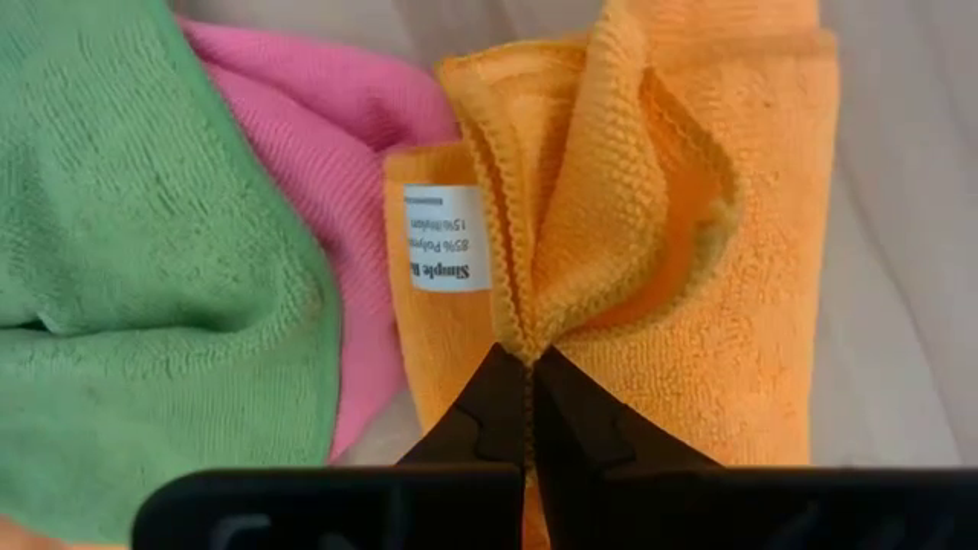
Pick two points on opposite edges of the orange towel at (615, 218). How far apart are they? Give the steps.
True size ≈ 10.0 cm
Endpoints: (385, 200), (822, 236)
Size in the image = sqrt((822 - 385)^2 + (236 - 200)^2) = 438 px
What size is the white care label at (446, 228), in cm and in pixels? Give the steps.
True size ≈ 2.2 cm
Endpoints: (443, 187), (451, 291)
Size in the image = sqrt((451 - 443)^2 + (291 - 187)^2) = 104 px
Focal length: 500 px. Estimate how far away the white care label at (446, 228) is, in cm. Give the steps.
Depth = focal length * true size / size in the image = 500 * 2.2 / 104 = 10.6 cm
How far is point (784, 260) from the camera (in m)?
0.111
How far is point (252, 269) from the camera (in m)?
0.133
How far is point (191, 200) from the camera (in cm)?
12.2
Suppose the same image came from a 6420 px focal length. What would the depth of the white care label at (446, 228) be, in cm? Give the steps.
Depth = focal length * true size / size in the image = 6420 * 2.2 / 104 = 135.8 cm
